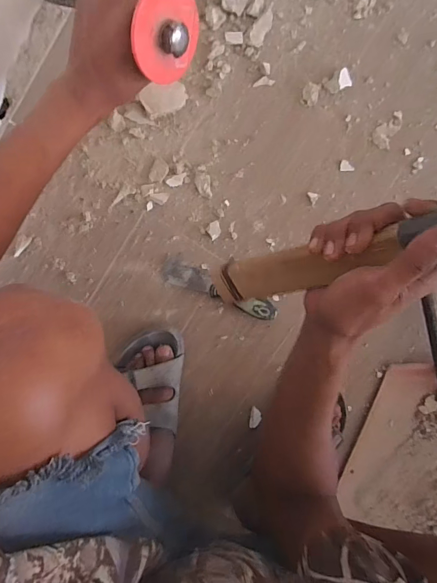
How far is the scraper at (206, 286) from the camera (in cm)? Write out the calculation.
Endpoints: (163, 266), (277, 312)
True size ≈ 19.1 cm
Size in the image = √((277 - 163)² + (312 - 266)²) = 123 px
Focal length ≈ 380 px
Depth = focal length × true size / size in the image = 380 × 19.1 / 123 = 59.0 cm
